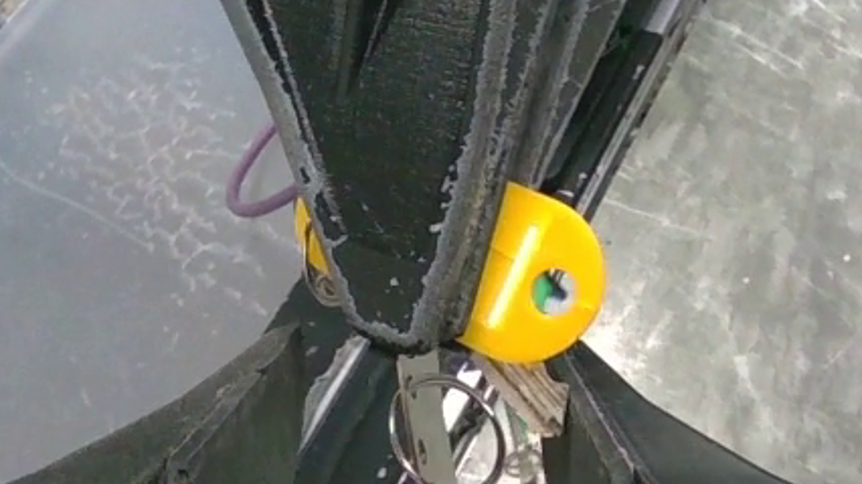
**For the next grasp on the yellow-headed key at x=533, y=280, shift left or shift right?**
From what I can see, right.

